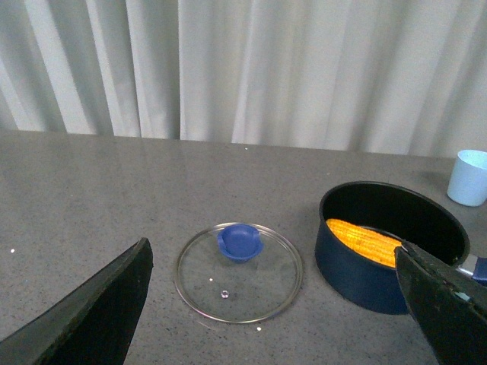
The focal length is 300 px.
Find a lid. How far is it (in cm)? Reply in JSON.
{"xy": [230, 290], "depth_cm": 37.7}
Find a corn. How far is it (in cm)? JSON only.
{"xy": [369, 243], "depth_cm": 39.3}
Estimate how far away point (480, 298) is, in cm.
7.0
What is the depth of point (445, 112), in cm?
67.8
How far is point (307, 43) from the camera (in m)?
0.607
